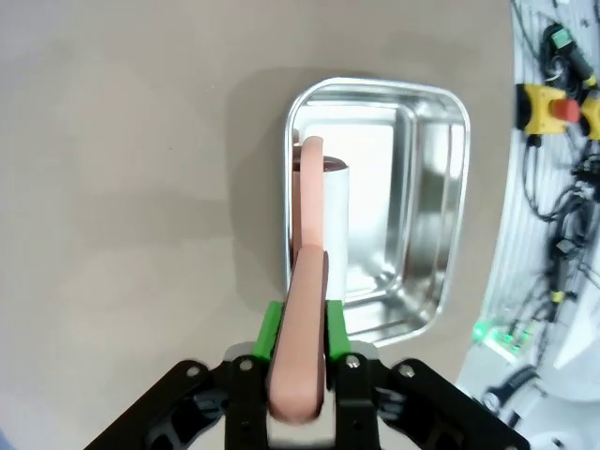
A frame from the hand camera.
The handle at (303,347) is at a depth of 11.0cm.
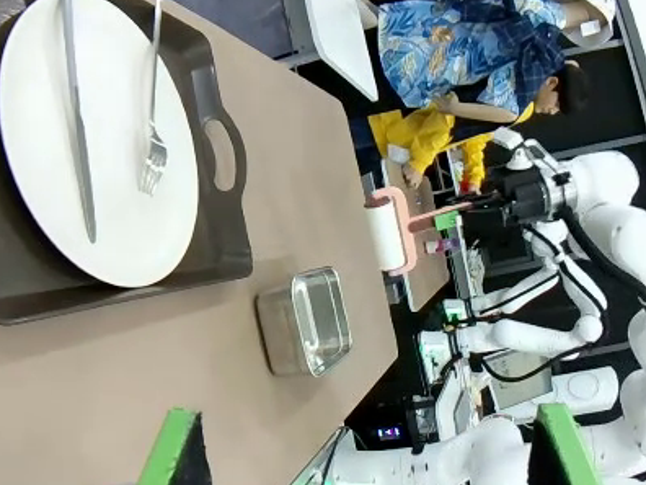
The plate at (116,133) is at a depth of 48.7cm.
